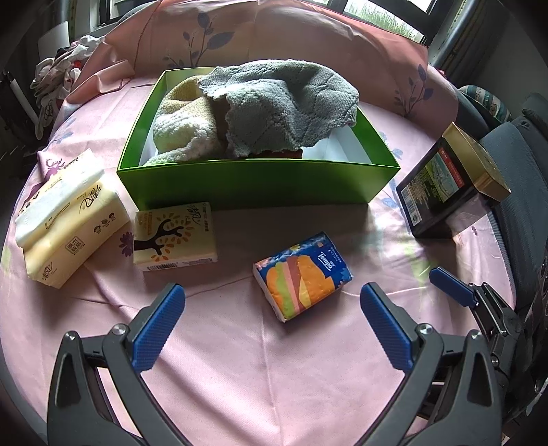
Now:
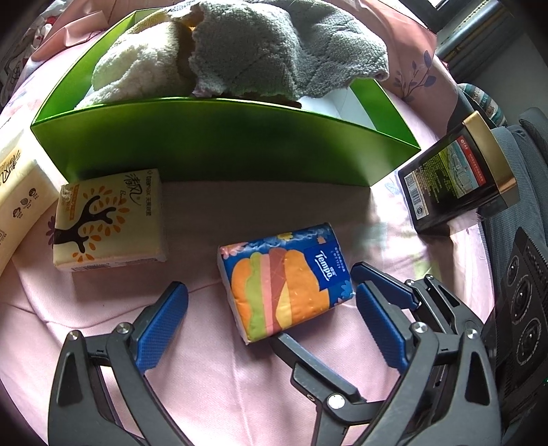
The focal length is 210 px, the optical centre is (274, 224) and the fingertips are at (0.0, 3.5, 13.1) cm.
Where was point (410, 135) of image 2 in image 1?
[392, 159]
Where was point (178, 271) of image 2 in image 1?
[225, 268]
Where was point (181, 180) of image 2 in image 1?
[223, 209]
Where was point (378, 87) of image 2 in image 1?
[366, 120]
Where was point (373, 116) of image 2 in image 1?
[365, 144]
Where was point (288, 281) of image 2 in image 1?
[303, 275]
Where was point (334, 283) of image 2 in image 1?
[334, 272]
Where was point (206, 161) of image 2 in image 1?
[240, 196]
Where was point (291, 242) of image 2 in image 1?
[300, 250]
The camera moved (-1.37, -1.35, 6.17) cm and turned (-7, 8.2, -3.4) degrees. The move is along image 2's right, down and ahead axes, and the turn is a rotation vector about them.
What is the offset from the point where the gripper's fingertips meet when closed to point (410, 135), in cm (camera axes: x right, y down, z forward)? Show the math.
Match in image 1: (392, 159)
Lens distortion: too large to triangulate
Depth by eye ≈ 14.6 cm
Right of the camera ≈ 12.0 cm
Down from the camera ≈ -7.9 cm
Offset = (right, down, depth) - fingertips = (12.0, -7.9, 14.6) - (0.0, 3.5, 13.1) = (12.0, -11.4, 1.5) cm
If I closed now, would that point be between the fingertips? no
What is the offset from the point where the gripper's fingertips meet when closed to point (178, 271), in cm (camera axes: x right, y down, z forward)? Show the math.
Match in image 1: (225, 268)
Lens distortion: small
Corrected for the turn = (225, 268) rotated by (7, -8.2, 3.4) degrees = (191, 239)
Disparity in y = 239 - 271 = -32 px
Pixels from centre = 239 - 224 = 15 px
Depth = (focal length × move down - pixels from centre × move ahead) / disparity = (210 × (-1.35) - 15 × 6.17) / (-32) = (-283.5 - 92.55) / (-32) = -376.05 / (-32) = 11.8 cm
Right of the camera ≈ -6.0 cm
Down from the camera ≈ 2.9 cm
Offset = (right, down, depth) - fingertips = (-6.0, 2.9, 11.8) - (0.0, 3.5, 13.1) = (-6.0, -0.6, -1.3) cm
If I closed now, would that point be between the fingertips? no
